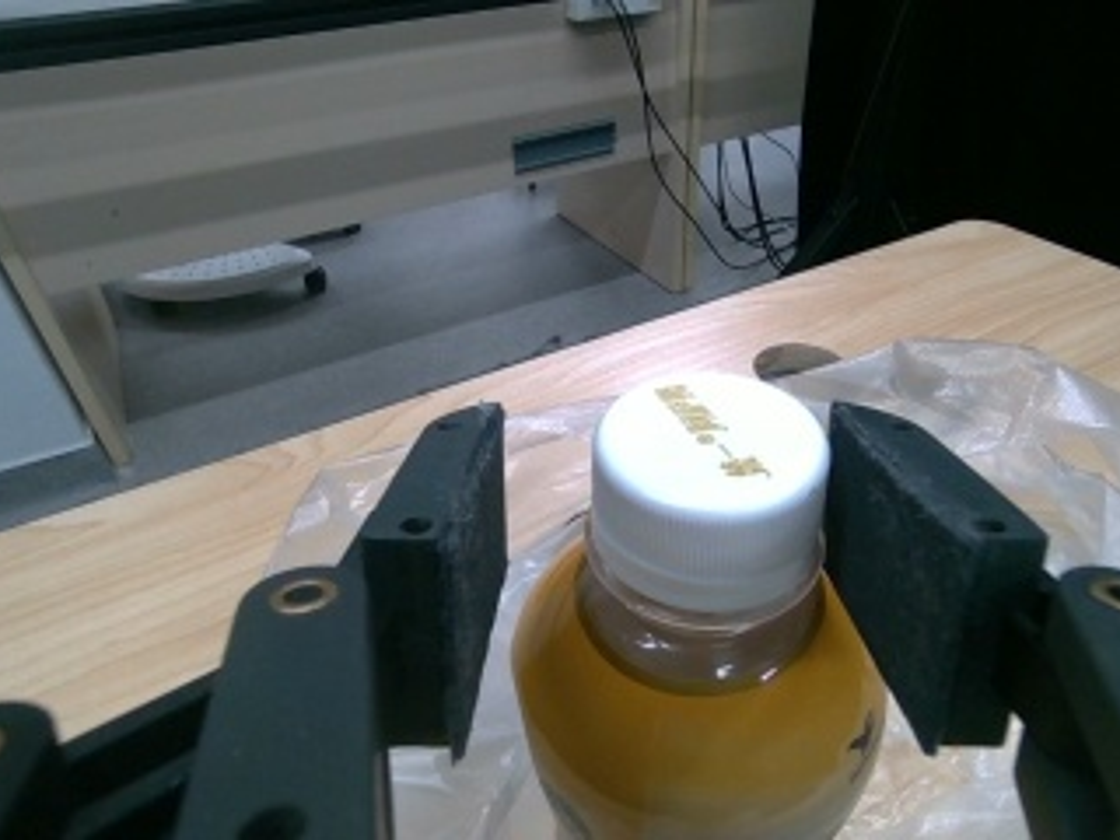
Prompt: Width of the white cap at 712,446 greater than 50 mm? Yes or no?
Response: No

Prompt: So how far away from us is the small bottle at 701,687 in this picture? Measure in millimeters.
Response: About 84 mm

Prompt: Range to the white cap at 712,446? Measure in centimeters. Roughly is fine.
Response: About 8 cm

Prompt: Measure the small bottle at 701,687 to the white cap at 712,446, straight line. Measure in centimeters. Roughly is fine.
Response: About 3 cm

